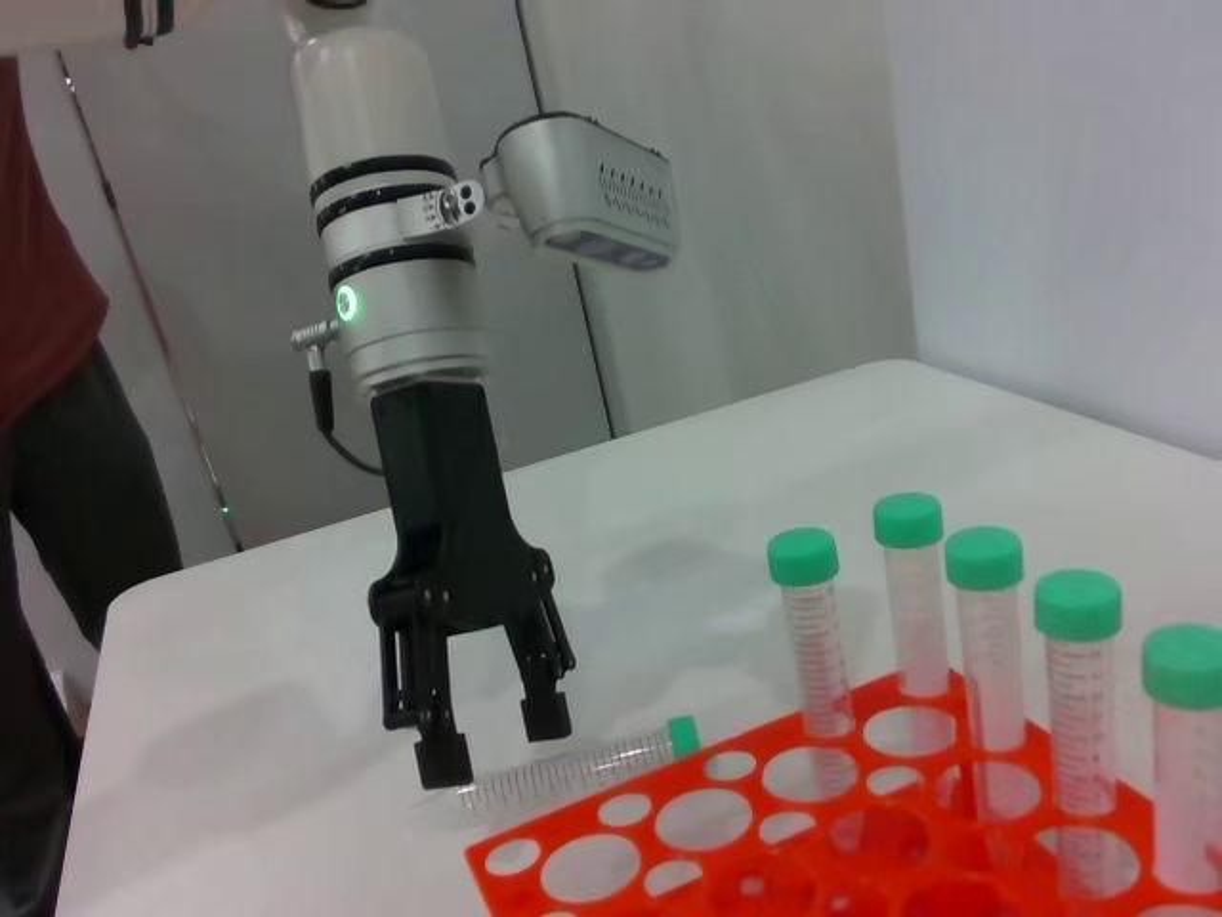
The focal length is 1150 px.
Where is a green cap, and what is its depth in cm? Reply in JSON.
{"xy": [982, 554], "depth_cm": 32.5}
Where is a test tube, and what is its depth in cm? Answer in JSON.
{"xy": [1180, 654], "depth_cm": 26.4}
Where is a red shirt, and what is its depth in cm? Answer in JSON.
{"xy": [52, 306], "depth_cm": 120.6}
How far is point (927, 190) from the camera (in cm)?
84.2
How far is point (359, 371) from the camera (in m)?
0.438
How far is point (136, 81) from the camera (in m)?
1.992
